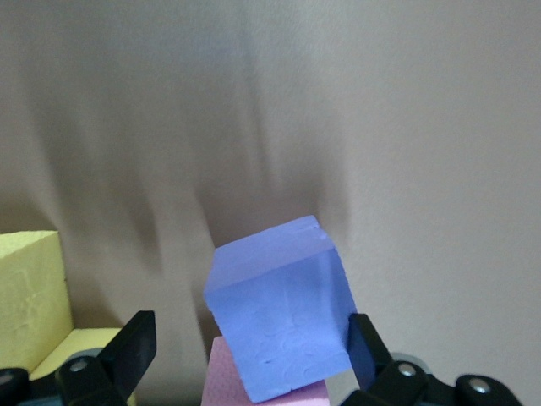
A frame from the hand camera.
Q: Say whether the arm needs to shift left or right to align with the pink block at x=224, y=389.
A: left
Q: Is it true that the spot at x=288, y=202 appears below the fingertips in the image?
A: no
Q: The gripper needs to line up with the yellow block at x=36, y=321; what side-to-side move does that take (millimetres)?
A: left by 110
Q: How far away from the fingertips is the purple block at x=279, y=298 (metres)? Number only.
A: 0.039
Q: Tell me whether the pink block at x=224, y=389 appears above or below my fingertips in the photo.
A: below
